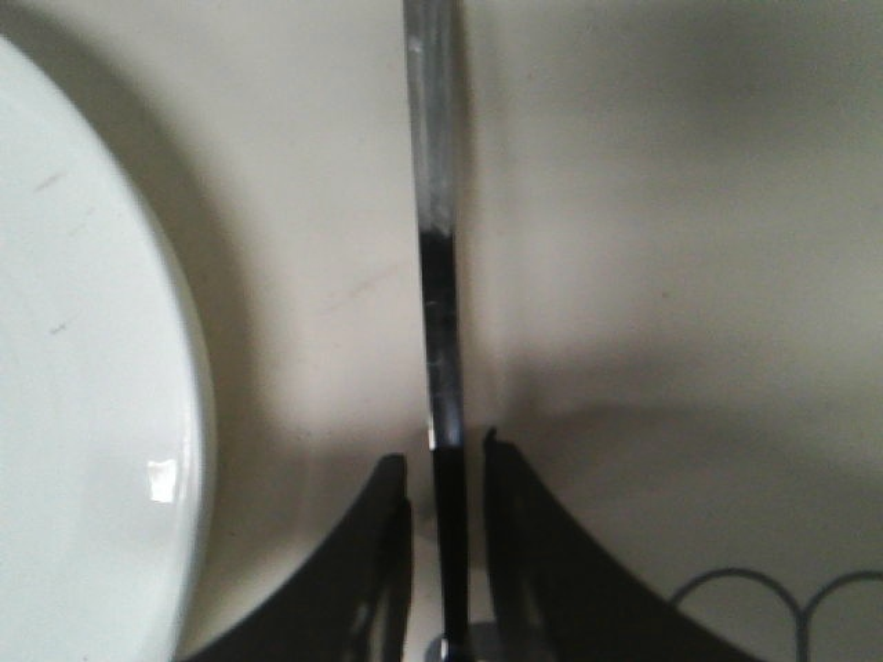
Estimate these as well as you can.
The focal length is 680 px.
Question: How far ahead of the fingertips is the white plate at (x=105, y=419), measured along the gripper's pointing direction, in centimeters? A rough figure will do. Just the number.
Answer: 2

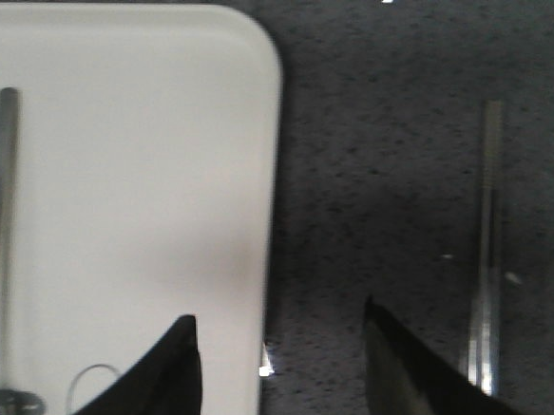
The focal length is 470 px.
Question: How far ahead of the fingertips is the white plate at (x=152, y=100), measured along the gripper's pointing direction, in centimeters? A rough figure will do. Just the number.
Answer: 12

